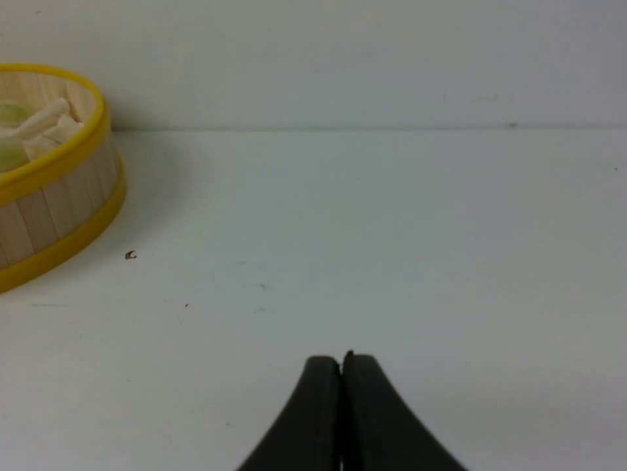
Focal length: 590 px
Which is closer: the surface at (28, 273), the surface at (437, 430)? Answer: The surface at (437, 430).
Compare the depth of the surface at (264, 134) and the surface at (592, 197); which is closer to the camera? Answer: The surface at (592, 197).
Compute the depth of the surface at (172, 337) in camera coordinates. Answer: Approx. 0.351 meters.
